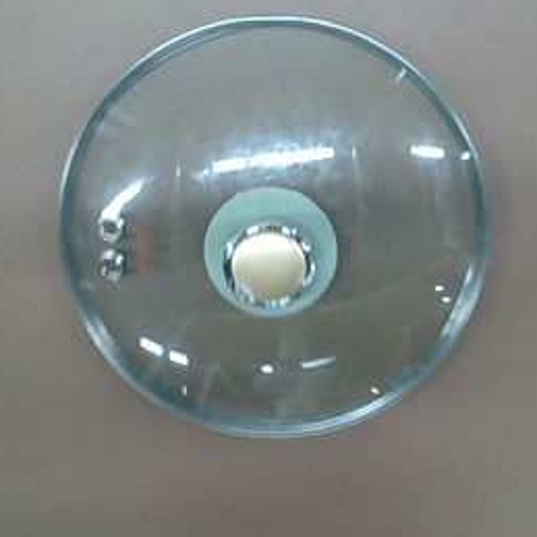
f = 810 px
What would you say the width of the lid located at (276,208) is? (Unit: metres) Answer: 0.237 metres
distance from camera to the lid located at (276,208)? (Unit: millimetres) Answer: 432 millimetres
